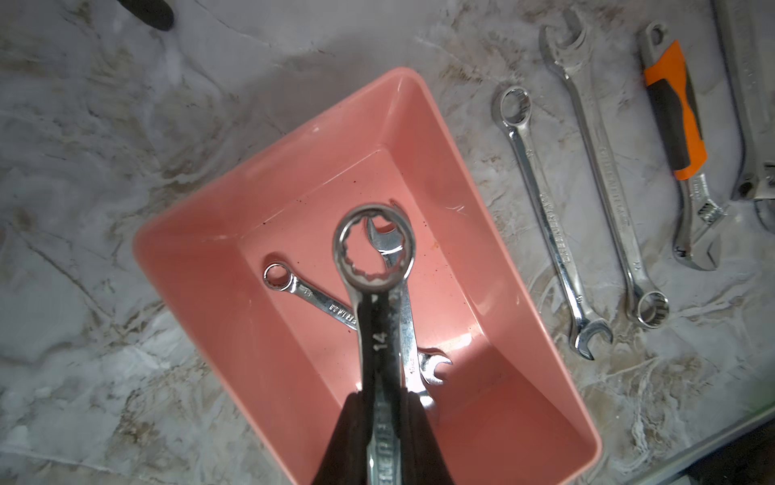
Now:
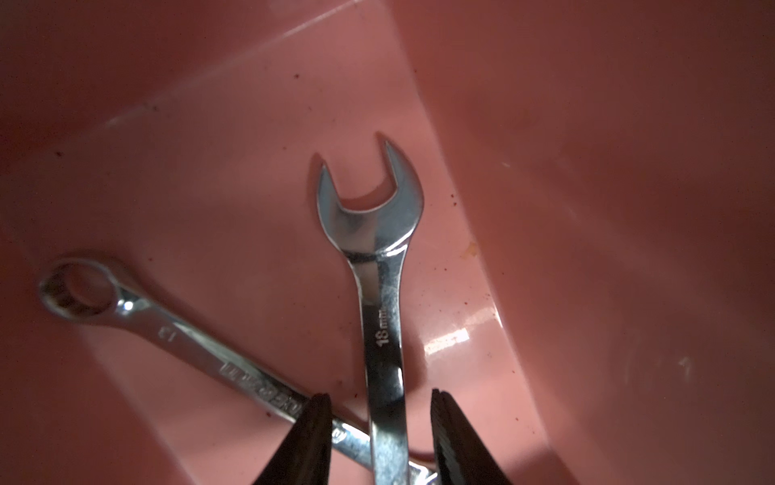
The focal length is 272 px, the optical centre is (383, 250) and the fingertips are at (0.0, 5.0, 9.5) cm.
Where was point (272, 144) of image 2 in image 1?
[346, 209]
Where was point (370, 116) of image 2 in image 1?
[386, 192]
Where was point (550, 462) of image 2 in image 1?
[490, 351]
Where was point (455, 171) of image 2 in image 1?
[424, 212]
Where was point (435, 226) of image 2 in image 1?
[418, 235]
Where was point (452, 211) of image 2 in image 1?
[424, 228]
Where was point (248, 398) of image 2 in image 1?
[340, 323]
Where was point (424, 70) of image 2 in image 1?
[406, 175]
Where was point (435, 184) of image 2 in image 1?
[416, 217]
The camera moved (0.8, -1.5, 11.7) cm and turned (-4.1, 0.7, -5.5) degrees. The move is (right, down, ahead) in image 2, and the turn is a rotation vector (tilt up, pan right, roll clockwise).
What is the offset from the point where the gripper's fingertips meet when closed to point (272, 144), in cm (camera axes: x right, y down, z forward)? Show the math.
Same point in image 1: (346, 209)
Lens distortion: small
With the camera's turn undone = (346, 209) rotated by (4.1, -0.7, 5.5) degrees = (347, 185)
Shift in x = 347 - 272 = 75 px
Pixels from centre = 347 - 383 = -36 px
Depth = (focal length * move right - pixels from centre * move ahead) / shift = (272 * 0.8 - (-36) * 11.7) / 75 = (217.6 - (-421.2)) / 75 = 638.8 / 75 = 8.5 cm
Right of the camera ~ -3.5 cm
Down from the camera ~ -3.1 cm
Offset = (right, down, depth) - fingertips = (-3.5, -3.1, 8.5) - (0.0, 5.0, 9.5) = (-3.5, -8.1, -1.0) cm
Would closing now pinch that exact spot? no
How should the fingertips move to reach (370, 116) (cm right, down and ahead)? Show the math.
Same point in image 1: (386, 192)
Lens distortion: small
With the camera's turn undone = (386, 192) rotated by (4.1, -0.7, 5.5) degrees = (389, 172)
Shift in y = 172 - 116 = 56 px
Pixels from centre = 172 - 250 = -78 px
Depth = (focal length * move down - pixels from centre * move ahead) / shift = (272 * (-1.5) - (-78) * 11.7) / 56 = (-408 - (-912.6)) / 56 = 504.6 / 56 = 9.0 cm
Right of the camera ~ -0.4 cm
Down from the camera ~ -4.2 cm
Offset = (right, down, depth) - fingertips = (-0.4, -4.2, 9.0) - (0.0, 5.0, 9.5) = (-0.4, -9.2, -0.5) cm
Would closing now pinch that exact spot? no
